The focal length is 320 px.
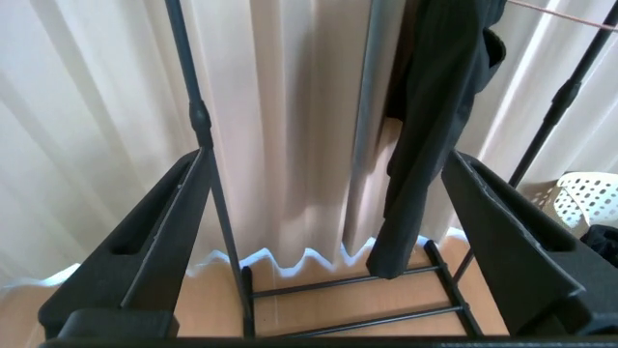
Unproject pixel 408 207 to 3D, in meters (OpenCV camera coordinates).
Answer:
(0.175, 0.056, 0.534)

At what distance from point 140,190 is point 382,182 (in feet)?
2.47

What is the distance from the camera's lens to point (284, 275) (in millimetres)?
1246

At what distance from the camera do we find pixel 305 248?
4.119 ft

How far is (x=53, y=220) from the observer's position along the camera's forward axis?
0.91 m

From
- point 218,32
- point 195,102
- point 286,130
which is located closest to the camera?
point 195,102

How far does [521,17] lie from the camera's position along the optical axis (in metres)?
0.69

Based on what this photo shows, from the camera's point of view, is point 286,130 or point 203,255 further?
point 203,255

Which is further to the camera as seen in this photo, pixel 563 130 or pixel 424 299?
pixel 424 299

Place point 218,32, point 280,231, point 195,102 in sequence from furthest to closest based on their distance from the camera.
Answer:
point 280,231, point 218,32, point 195,102

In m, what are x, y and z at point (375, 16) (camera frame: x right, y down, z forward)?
(0.147, -0.335, 0.662)

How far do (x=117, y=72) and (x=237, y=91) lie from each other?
26.7cm

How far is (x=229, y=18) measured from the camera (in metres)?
0.65

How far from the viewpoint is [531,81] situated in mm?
795

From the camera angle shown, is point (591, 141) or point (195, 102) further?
point (591, 141)

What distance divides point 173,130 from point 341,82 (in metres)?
0.45

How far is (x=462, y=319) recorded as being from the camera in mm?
1112

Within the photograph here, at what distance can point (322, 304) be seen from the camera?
116.0 centimetres

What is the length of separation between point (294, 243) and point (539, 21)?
947 millimetres

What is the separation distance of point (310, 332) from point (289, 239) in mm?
325

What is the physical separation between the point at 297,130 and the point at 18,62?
604 mm

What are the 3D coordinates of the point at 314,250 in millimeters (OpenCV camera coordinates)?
(34, 312, 1289)

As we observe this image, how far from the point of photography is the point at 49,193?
0.84m
